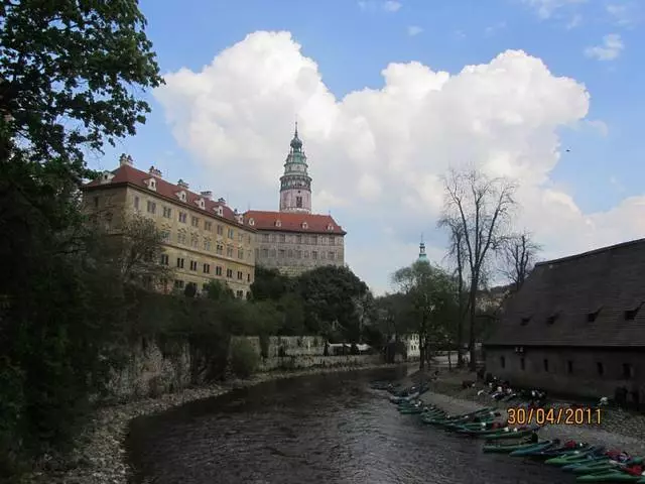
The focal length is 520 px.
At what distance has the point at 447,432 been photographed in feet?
77.2

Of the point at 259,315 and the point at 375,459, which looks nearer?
the point at 375,459

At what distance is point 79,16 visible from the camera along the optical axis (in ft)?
35.8

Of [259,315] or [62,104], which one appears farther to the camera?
[259,315]

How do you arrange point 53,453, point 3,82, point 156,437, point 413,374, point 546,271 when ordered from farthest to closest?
point 413,374 → point 546,271 → point 156,437 → point 53,453 → point 3,82

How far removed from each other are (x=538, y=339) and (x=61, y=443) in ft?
79.3

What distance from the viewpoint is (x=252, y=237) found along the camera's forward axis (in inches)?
3000

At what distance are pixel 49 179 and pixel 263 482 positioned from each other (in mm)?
11057

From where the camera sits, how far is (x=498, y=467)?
57.2 ft

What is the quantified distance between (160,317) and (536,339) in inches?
922

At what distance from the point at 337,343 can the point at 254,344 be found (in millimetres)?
22691

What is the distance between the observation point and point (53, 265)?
13.6 metres

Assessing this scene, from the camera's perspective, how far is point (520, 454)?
18.6 m

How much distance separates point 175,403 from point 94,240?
730 inches

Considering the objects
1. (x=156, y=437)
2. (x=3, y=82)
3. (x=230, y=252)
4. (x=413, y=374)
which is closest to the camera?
(x=3, y=82)

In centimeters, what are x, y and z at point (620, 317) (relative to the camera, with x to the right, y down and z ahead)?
(1403, 354, 2452)

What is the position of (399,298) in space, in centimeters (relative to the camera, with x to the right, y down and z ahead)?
(1109, 819, 7481)

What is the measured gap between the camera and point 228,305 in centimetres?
4756

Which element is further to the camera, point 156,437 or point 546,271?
point 546,271

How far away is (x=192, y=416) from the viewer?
27.8 meters

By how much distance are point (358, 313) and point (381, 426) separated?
52.3m

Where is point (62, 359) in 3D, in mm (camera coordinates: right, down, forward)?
(-7424, 3359, 14883)

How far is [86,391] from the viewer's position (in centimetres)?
1619
